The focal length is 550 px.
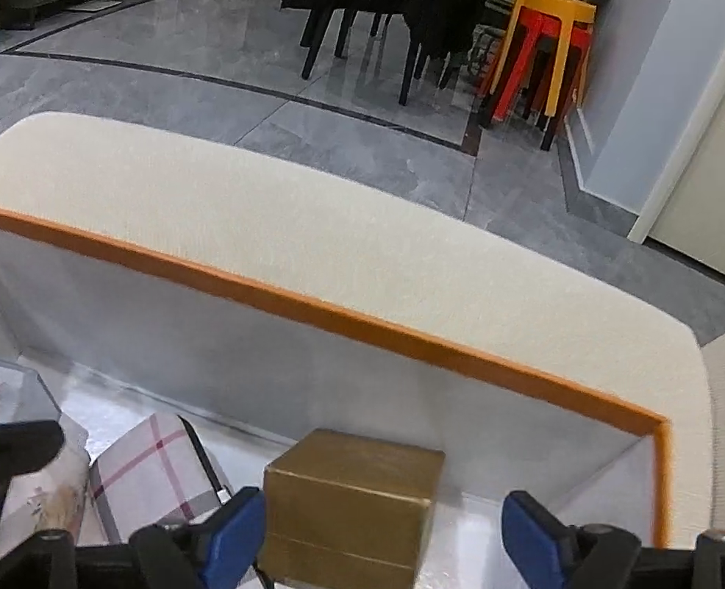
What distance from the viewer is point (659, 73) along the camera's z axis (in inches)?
50.15

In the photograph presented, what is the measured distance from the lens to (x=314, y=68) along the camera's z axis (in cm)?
206.0

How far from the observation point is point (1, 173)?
13.33 inches

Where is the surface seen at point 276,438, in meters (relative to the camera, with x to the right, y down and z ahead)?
(-0.039, 0.064, 0.241)

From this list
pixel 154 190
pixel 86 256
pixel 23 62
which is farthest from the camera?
pixel 23 62

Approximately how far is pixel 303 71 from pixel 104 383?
1.89 meters

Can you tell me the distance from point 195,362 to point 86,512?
0.09 m

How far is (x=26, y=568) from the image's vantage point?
0.222ft

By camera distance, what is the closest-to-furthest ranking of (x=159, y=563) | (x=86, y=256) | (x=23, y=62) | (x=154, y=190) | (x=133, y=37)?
(x=159, y=563) → (x=86, y=256) → (x=154, y=190) → (x=23, y=62) → (x=133, y=37)

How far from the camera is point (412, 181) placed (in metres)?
1.50

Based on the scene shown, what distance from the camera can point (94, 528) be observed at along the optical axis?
8.02 inches

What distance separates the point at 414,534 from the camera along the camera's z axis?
16.4cm

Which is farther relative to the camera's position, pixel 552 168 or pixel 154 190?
pixel 552 168

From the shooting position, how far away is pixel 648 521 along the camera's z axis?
143 millimetres

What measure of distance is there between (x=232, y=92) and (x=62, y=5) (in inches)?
60.25

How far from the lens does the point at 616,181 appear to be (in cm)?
151.1

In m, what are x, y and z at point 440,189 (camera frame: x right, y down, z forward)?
(0.213, -0.294, 1.503)

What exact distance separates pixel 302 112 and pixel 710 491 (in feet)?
5.41

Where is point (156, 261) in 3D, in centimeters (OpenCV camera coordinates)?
(-6.6, -1.2, 16.8)

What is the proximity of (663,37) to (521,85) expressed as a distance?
72.6 centimetres

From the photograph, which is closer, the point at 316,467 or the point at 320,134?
the point at 316,467

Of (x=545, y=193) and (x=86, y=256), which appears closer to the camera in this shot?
(x=86, y=256)

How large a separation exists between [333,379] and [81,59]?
219.6 centimetres
